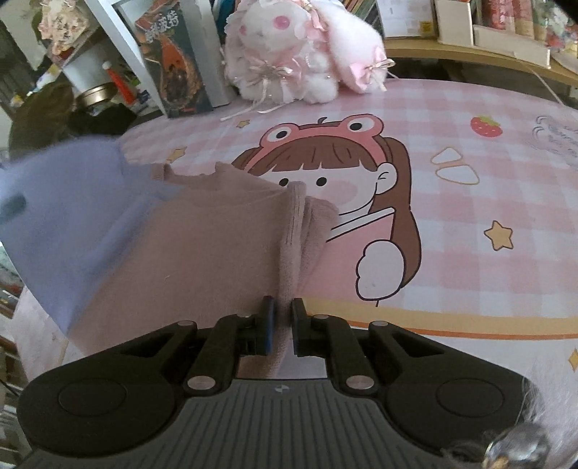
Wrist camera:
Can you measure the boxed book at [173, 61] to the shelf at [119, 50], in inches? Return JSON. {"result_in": 6.5}
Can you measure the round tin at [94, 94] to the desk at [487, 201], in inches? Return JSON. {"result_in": 34.7}
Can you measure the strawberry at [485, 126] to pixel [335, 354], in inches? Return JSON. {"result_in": 11.1}
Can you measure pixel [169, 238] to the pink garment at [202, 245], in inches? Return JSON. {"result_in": 1.4}
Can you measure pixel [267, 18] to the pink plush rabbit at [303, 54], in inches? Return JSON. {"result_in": 2.5}
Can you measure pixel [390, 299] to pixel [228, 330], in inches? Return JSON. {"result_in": 4.5}
